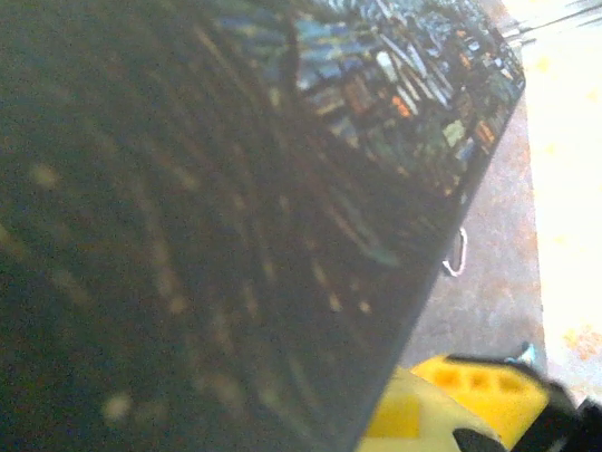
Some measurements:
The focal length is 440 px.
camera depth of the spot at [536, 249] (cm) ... 60.0
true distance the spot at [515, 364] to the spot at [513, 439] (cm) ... 3.0
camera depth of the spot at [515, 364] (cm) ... 17.8
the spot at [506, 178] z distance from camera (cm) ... 51.2
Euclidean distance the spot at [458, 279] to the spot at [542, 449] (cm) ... 21.1
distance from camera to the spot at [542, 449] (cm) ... 16.2
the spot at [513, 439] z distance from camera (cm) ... 16.0
